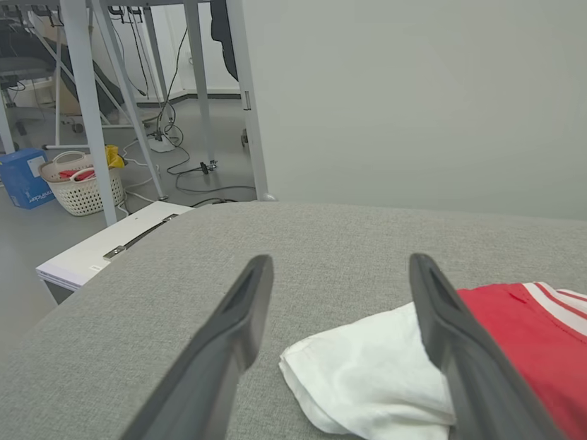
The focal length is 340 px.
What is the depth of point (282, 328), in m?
0.26
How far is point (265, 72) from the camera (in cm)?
60.9
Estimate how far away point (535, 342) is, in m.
0.22
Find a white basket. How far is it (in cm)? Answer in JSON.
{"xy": [77, 195], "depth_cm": 121.3}
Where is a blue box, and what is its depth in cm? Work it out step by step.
Position in the image: (18, 164)
Edges: (17, 151), (35, 206)
Size in pixels = sqrt((35 - 17)**2 + (206 - 151)**2) = 58 px
Physical size ~ 21.4 cm
Distance = focal length * physical size / size in pixels = 340 * 21.4 / 58 = 125.4 cm
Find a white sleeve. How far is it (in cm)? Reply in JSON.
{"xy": [366, 382], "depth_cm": 20.5}
